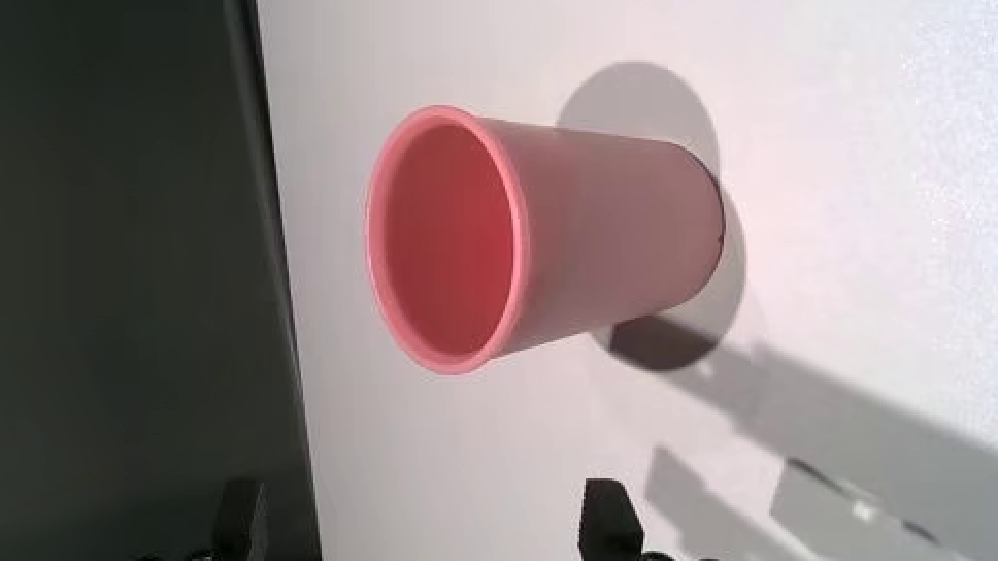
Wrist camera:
(1) Teleop here, how wide is the cup so I can set the jaws? Round it.
Solution: Maybe 5cm.
(2) Quick question, how long is the cup? Round it.
Solution: Estimated 10cm.
